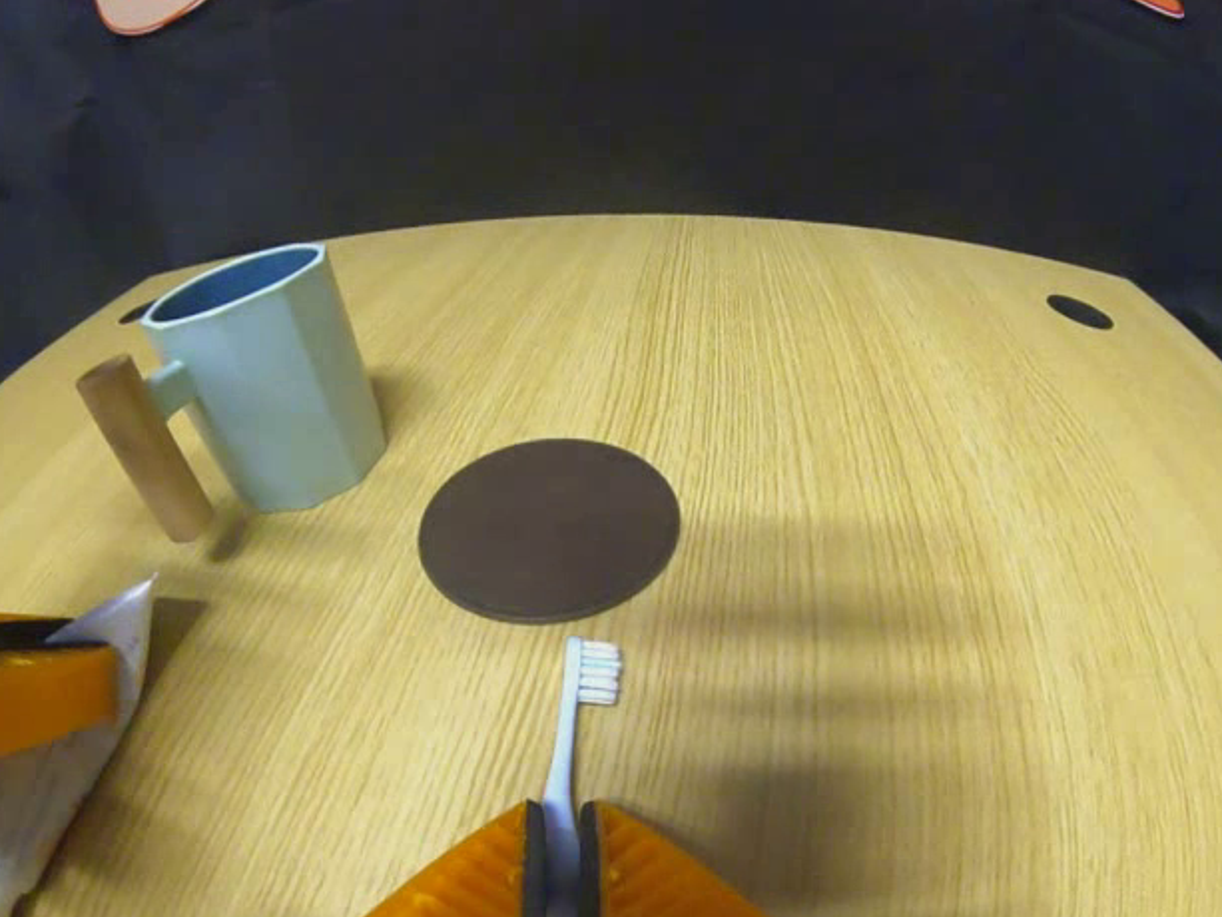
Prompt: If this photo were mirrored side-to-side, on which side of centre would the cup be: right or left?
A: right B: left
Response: A

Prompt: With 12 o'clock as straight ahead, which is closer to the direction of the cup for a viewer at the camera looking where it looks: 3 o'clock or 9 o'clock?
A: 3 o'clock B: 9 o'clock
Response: B

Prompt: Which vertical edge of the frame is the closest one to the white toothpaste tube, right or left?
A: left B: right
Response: A

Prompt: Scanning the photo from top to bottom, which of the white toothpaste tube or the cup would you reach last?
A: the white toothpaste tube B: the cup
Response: A

